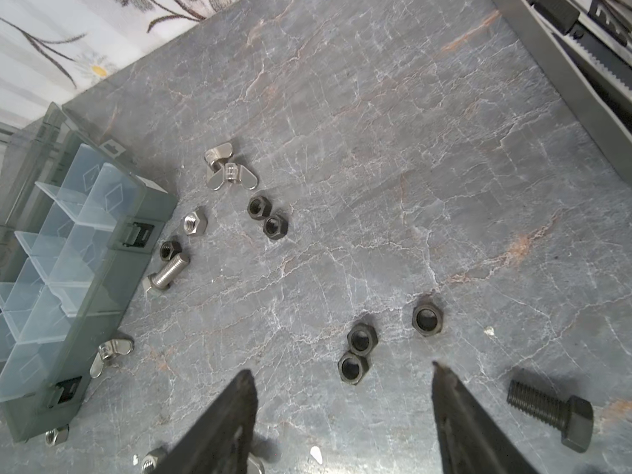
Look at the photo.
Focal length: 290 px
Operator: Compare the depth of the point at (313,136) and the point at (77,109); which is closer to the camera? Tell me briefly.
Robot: Looks like the point at (313,136).
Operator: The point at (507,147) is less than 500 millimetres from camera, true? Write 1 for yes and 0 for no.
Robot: 1
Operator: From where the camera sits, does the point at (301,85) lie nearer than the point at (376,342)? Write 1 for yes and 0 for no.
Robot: 0
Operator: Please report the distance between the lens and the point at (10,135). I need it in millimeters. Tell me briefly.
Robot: I'd estimate 643 millimetres.
